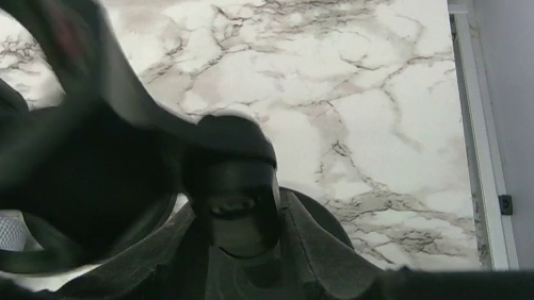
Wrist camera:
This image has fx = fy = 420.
Operator: What is the fingertip distance to the black mic mount at (232, 168)?
Robot: About 0.058 metres.
